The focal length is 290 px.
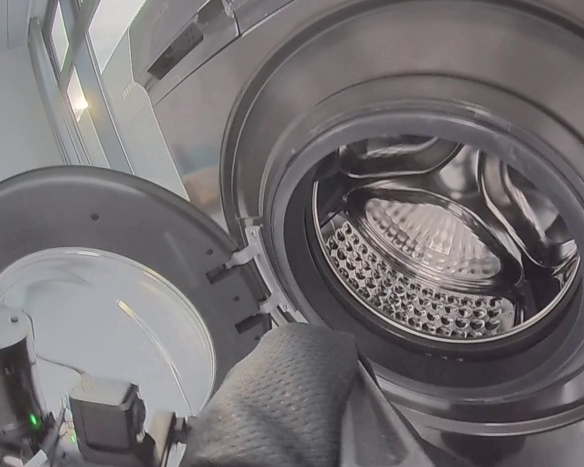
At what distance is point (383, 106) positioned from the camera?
177 mm

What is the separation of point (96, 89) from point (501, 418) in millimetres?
3038

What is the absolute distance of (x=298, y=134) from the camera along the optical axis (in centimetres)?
23.6

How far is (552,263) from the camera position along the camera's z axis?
0.389m

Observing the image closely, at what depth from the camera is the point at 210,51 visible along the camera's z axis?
0.771 feet

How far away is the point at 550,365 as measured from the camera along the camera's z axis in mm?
187

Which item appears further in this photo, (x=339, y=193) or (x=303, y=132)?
(x=339, y=193)

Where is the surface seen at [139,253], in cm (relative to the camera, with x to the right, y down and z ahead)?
(-16.3, 2.3, 29.7)

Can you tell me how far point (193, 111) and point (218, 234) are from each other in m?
0.142

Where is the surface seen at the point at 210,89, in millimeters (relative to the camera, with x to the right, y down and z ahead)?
(-83, -140, 262)

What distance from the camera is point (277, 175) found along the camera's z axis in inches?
10.67

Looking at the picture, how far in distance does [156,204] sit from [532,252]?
0.568 metres

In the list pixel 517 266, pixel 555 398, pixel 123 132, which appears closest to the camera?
pixel 555 398

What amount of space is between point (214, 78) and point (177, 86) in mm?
71

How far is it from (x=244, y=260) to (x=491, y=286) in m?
0.458

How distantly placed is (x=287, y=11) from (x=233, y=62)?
0.074 m

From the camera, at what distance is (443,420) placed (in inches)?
12.09

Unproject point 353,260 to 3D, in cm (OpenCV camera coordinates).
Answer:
(12.0, 5.5, 56.6)

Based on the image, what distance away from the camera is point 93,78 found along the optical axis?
2.051m

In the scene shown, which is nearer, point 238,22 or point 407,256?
point 238,22

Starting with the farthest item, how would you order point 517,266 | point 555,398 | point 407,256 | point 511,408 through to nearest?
point 407,256 → point 517,266 → point 511,408 → point 555,398

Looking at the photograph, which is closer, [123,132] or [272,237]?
[272,237]

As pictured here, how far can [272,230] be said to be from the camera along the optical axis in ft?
1.042
